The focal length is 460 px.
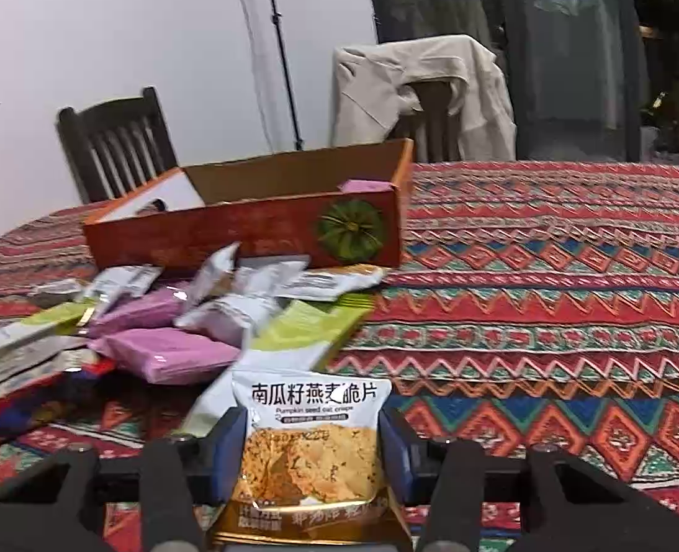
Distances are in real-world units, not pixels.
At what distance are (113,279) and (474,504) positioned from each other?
1.349 ft

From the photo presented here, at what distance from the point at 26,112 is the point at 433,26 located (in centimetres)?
171.3

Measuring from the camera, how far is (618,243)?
37.1 cm

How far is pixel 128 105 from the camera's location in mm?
1131

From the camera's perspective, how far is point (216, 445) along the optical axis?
10.1 cm

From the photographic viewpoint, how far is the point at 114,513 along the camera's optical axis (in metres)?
0.183

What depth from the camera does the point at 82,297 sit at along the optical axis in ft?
1.231

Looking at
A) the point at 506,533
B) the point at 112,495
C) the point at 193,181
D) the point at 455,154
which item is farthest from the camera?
the point at 455,154

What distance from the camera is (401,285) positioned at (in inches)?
13.92

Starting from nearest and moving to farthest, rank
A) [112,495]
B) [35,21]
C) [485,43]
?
[112,495], [35,21], [485,43]

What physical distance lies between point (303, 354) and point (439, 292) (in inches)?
5.14

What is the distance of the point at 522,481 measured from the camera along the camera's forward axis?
0.082 m

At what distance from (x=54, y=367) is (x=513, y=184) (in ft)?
1.774

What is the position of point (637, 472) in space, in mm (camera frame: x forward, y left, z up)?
(164, -138, -86)

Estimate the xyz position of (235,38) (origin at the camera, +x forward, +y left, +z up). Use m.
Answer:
(1.640, 0.398, 0.954)

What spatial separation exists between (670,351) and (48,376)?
0.387m

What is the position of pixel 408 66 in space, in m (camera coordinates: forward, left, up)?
(1.216, -0.202, 0.598)

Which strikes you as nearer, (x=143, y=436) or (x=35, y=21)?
(x=143, y=436)

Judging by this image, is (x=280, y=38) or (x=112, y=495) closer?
(x=112, y=495)

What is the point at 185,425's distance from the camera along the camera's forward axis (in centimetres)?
21.9

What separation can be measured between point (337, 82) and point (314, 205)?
1.060 m

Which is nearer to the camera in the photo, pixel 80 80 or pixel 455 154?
pixel 80 80

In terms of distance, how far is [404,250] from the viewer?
41.4 cm
